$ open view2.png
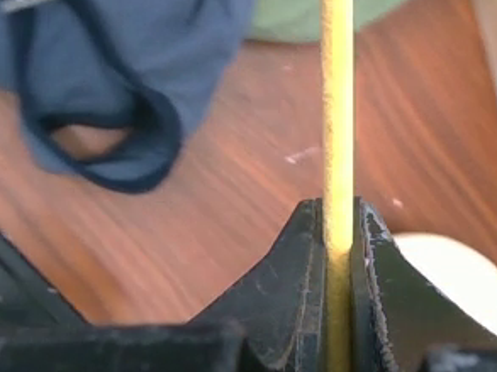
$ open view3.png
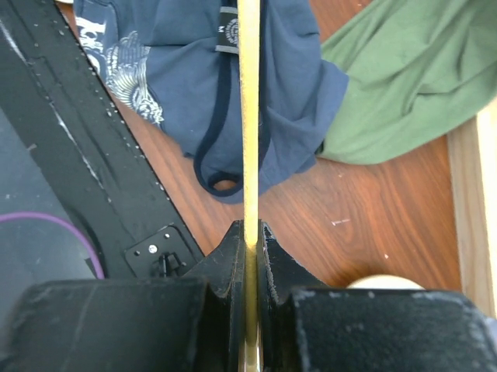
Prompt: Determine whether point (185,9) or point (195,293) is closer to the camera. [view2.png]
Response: Point (185,9).

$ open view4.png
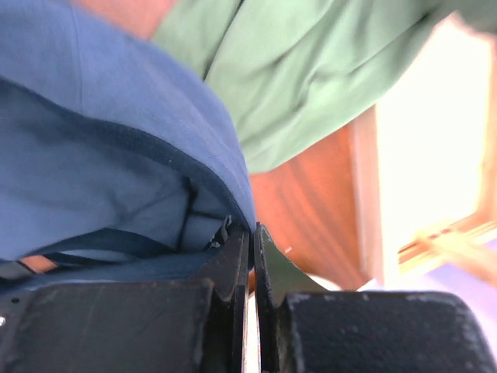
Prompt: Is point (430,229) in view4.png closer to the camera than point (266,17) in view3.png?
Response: No.

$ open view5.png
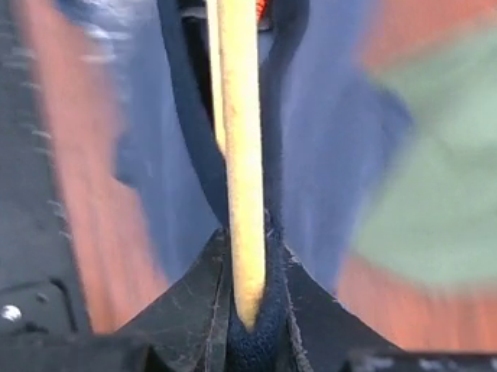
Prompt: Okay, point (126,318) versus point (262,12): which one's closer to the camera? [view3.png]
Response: Point (126,318).

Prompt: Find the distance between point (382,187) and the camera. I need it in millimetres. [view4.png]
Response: 352 millimetres.

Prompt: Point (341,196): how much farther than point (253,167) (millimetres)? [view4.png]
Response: 103 millimetres.

